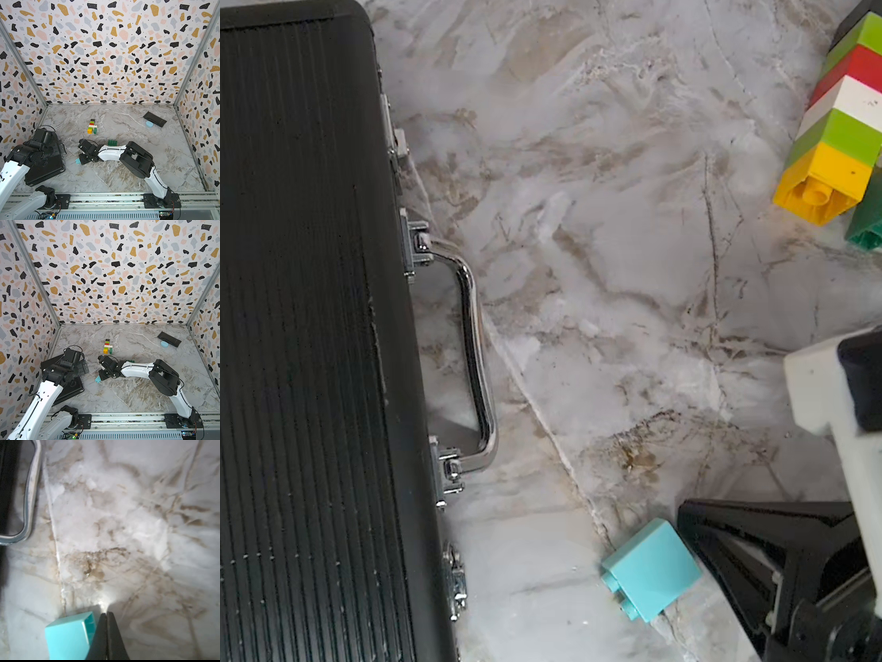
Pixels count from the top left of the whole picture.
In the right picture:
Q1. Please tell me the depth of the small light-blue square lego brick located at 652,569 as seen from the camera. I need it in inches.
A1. Approximately 10.7 in.

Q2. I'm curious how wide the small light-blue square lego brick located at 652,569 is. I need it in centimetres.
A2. The small light-blue square lego brick located at 652,569: about 4.2 cm.

